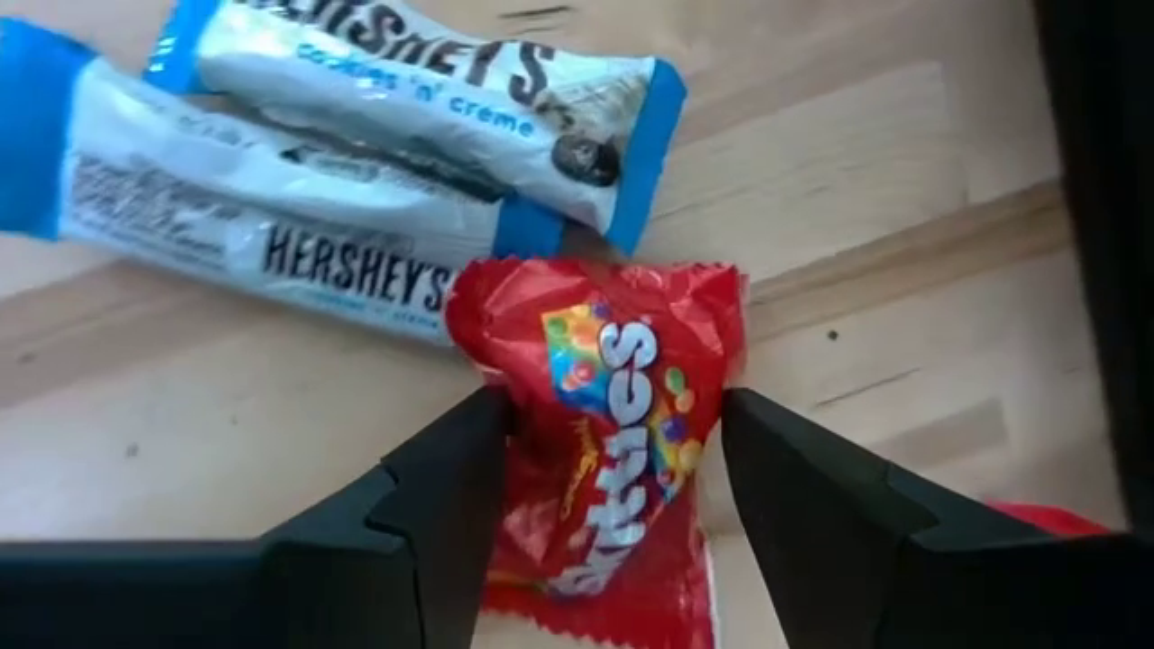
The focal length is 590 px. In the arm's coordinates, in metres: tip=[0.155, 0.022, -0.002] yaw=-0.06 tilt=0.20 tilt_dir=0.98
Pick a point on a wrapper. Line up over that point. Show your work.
Wrapper: at (554, 118)
Where the gripper would land: (631, 421)
Gap right in the picture ~ -0.014 m
Gap up in the picture ~ 0.053 m
Picture right, in the arm's axes = (cos(yaw), sin(yaw)) = (cos(-0.06), sin(-0.06)) = (0.998, -0.060)
Picture up, in the arm's axes = (-sin(yaw), cos(yaw)) = (0.060, 0.998)
Move = gap right * picture right + gap up * picture up = -0.014 * (0.998, -0.060) + 0.053 * (0.060, 0.998) = (-0.011, 0.054) m
Target = tip + move = (0.155, 0.022) + (-0.011, 0.054) = (0.144, 0.076) m
Length of the move = sqrt((-0.011)**2 + 0.054**2) = 0.055 m
Lined up before moving (within 0.02 m)? 0.055 >= 0.02, so no
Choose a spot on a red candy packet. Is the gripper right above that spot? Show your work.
Red candy packet: at (606, 341)
Where the gripper would land: (631, 421)
Gap right in the picture ~ -0.006 m
Gap up in the picture ~ 0.017 m
Picture right, in the arm's axes = (cos(yaw), sin(yaw)) = (cos(-0.06), sin(-0.06)) = (0.998, -0.060)
Picture up, in the arm's axes = (-sin(yaw), cos(yaw)) = (0.060, 0.998)
Move = gap right * picture right + gap up * picture up = -0.006 * (0.998, -0.060) + 0.017 * (0.060, 0.998) = (-0.005, 0.017) m
Target = tip + move = (0.155, 0.022) + (-0.005, 0.017) = (0.150, 0.039) m
Length of the move = sqrt((-0.005)**2 + 0.017**2) = 0.018 m
Lined up (within 0.02 m)? 0.018 < 0.02, so yes
